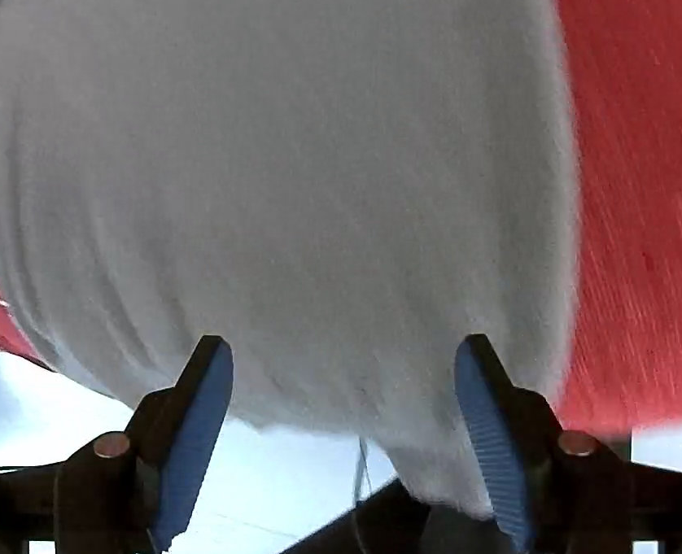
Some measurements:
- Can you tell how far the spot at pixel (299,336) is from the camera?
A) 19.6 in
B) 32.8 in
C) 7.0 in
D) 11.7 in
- C) 7.0 in
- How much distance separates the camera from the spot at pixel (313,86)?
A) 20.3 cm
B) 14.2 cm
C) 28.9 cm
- B) 14.2 cm
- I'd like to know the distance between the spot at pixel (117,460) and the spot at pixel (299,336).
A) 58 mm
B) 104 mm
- B) 104 mm
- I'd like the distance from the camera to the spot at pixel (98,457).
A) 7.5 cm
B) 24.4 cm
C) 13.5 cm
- A) 7.5 cm
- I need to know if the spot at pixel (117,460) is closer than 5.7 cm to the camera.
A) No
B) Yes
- A) No
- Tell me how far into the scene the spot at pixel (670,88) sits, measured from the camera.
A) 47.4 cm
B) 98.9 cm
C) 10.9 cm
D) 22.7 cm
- C) 10.9 cm
